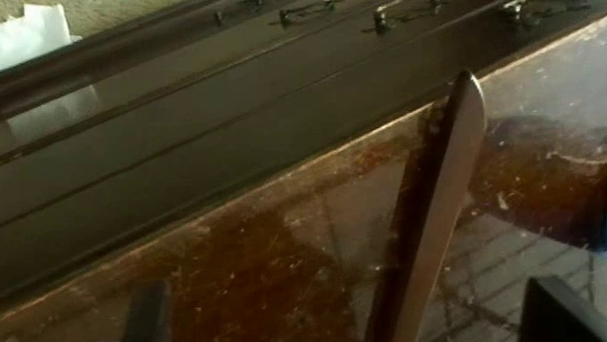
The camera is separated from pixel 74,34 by 99 centimeters.
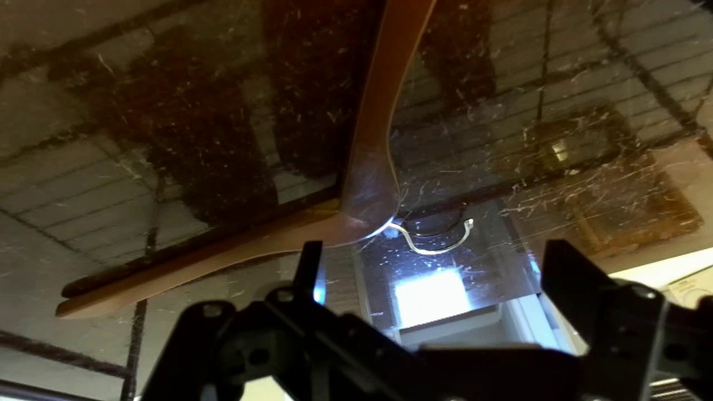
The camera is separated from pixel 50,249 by 28 centimeters.
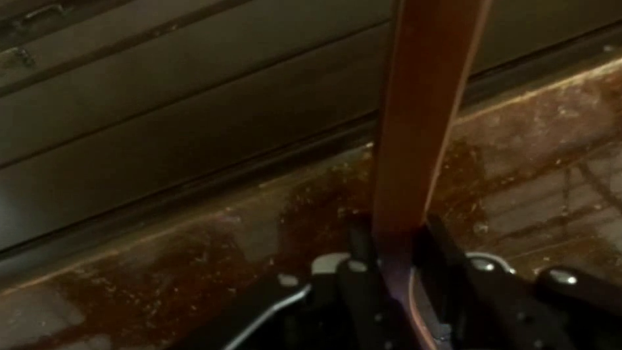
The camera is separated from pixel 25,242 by 22 centimeters.
